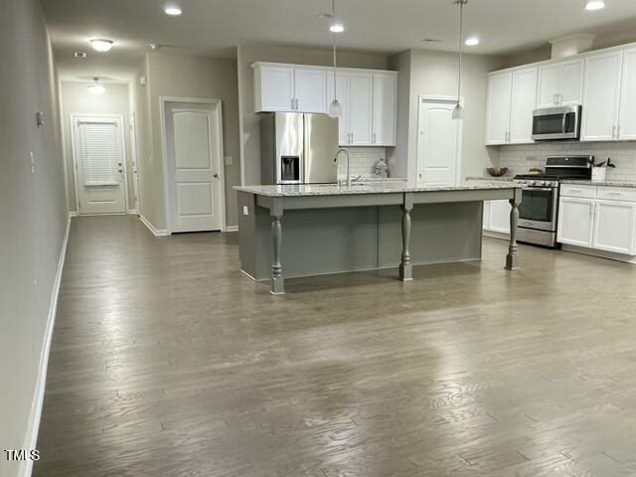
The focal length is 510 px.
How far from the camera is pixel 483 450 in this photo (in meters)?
2.06

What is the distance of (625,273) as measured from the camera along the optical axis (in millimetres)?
5258

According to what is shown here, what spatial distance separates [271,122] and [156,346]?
426 centimetres

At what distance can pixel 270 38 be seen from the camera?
671 centimetres

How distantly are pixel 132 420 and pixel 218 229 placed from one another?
6.28 m

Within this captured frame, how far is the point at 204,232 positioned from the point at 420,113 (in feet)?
12.7

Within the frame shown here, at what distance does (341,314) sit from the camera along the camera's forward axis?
12.8 feet

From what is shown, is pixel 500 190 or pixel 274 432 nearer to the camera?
pixel 274 432

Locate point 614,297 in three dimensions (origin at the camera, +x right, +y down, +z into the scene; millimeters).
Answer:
(2537, 506, 4348)

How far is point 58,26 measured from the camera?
6.09m

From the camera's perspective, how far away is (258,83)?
6.88 meters

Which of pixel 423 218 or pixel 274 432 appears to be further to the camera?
pixel 423 218

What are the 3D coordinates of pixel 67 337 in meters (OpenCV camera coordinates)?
(-1.67, 0.66, 3.39)

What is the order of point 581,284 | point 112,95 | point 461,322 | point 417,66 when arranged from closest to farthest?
point 461,322
point 581,284
point 417,66
point 112,95

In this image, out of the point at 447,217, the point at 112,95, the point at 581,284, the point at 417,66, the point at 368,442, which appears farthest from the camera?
the point at 112,95

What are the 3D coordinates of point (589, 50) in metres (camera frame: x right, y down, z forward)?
(3.56, -2.47, 6.66)

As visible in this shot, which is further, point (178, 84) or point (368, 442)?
point (178, 84)

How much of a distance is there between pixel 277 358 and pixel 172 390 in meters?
0.66

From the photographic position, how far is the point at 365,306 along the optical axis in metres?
4.09

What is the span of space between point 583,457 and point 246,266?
12.0 feet

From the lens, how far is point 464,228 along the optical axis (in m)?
5.85

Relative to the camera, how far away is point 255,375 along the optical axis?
9.16ft

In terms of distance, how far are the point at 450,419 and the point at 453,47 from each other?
20.6 ft
